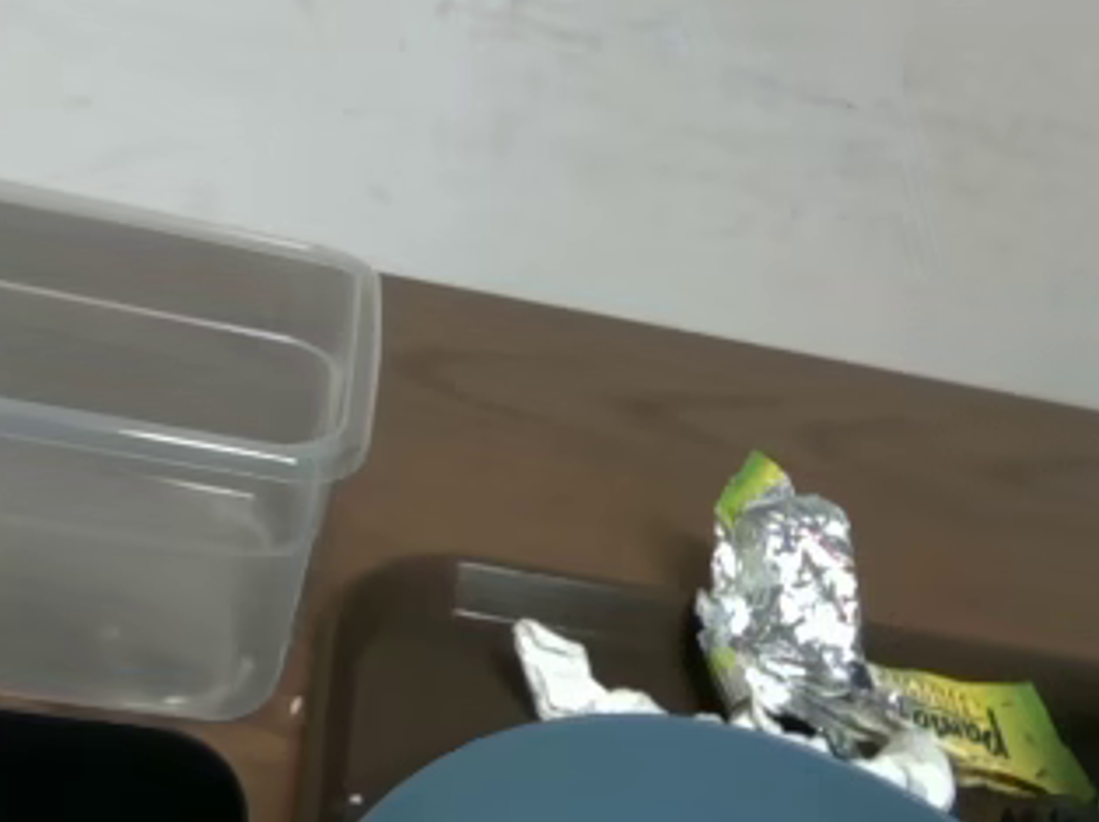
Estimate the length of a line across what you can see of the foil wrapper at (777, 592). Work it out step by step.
Actual size ≈ 9.1 cm
Edge pixels: (744, 470), (815, 729)
Size in pixels = sqrt((815 - 744)^2 + (729 - 470)^2) = 269 px
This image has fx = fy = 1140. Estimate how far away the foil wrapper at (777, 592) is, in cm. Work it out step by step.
Depth = focal length * actual size / size in pixels = 1140 * 9.1 / 269 = 38.6 cm
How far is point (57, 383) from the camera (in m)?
0.38
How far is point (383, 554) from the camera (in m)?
0.41
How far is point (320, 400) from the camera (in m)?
0.37
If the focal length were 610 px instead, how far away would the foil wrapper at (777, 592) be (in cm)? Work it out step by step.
Depth = focal length * actual size / size in pixels = 610 * 9.1 / 269 = 20.6 cm
